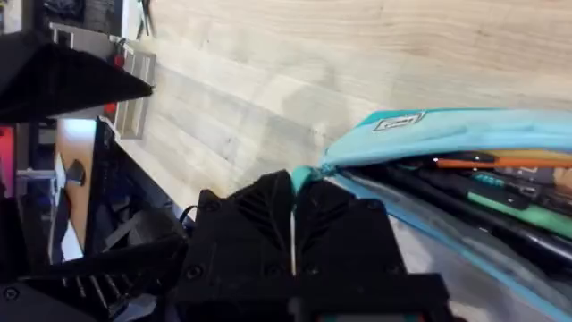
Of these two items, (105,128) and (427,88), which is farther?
(105,128)

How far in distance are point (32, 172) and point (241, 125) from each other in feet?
5.385

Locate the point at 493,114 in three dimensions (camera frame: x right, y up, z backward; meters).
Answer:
(0.126, 0.026, -0.202)

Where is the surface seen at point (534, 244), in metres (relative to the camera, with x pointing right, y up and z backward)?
(0.146, -0.053, -0.195)

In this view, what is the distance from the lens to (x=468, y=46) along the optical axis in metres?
0.243

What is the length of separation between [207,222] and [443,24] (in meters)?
0.231

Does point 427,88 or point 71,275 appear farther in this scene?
point 427,88

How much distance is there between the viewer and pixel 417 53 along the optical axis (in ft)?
0.885

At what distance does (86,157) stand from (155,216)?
3.553 feet

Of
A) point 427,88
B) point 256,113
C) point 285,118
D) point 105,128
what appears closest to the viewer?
point 427,88

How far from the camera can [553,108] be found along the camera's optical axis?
0.682ft

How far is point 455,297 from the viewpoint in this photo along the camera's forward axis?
25.2 cm

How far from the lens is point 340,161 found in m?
0.204

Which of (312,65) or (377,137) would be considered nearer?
(377,137)

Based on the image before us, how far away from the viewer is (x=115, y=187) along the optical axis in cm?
263.3

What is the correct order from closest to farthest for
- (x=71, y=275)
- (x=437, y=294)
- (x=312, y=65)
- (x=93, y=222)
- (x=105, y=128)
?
(x=437, y=294), (x=71, y=275), (x=312, y=65), (x=105, y=128), (x=93, y=222)

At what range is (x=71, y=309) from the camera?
0.174 metres

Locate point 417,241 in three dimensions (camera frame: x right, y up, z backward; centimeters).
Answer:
(10.6, -7.0, -27.2)

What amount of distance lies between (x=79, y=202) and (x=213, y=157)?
1095 mm

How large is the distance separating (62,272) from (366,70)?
0.275 metres

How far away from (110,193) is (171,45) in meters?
2.413

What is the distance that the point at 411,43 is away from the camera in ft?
0.896

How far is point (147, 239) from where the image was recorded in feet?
1.099
